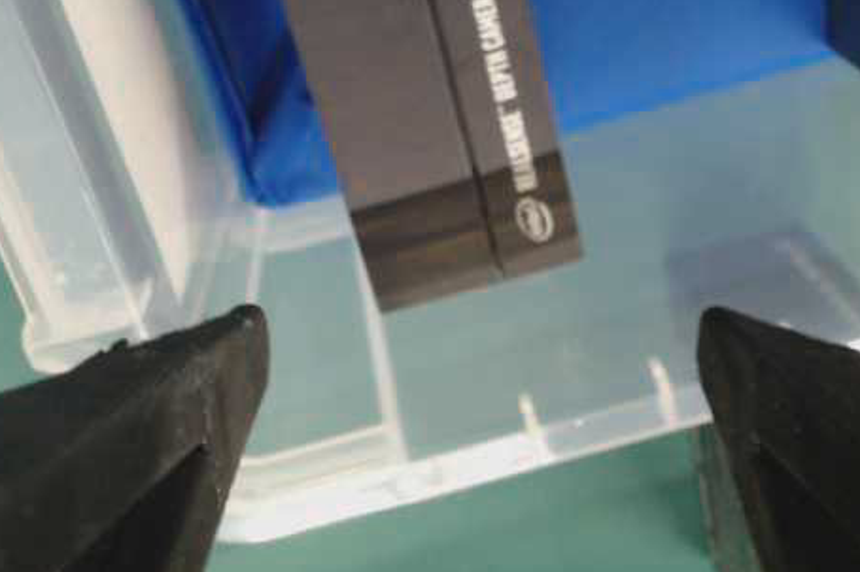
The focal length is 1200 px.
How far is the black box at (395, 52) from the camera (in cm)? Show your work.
Real size: about 5.1 cm
Edge pixels: (309, 77), (529, 15)
Size in pixels = sqrt((529 - 309)^2 + (77 - 15)^2) = 229 px
Depth = focal length * real size / size in pixels = 1200 * 5.1 / 229 = 26.7 cm
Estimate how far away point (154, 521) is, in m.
0.137
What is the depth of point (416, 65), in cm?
27.0
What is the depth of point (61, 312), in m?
0.237
